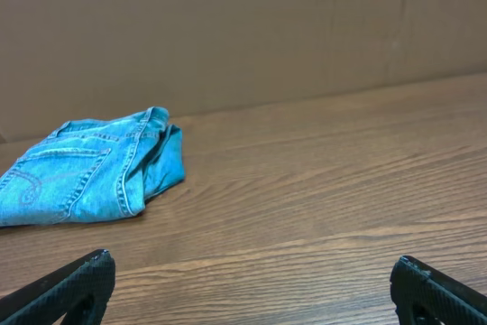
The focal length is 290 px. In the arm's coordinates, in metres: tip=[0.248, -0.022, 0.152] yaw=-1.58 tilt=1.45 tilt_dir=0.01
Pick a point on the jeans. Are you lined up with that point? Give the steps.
Jeans: pixel (73, 171)
Where the gripper would land if lowered straight down: below the image
Gap right in the image ≈ -0.253 m
Gap up in the image ≈ 0.252 m
Image right, in the arm's axes = (cos(yaw), sin(yaw)) = (cos(-1.58), sin(-1.58)) = (-0.009, -1.000)
Image up, in the arm's axes = (-sin(yaw), cos(yaw)) = (1.000, -0.009)
Move = gap right · image right + gap up · image up = -0.253 · (-0.009, -1.000) + 0.252 · (1.000, -0.009) = (0.254, 0.251) m
New position = tip + move = (0.248, -0.022) + (0.254, 0.251) = (0.502, 0.229) m
Length of the move = √(0.254² + 0.251²) = 0.357 m
Lined up (within 0.02 m)? 0.357 ≥ 0.02, so no
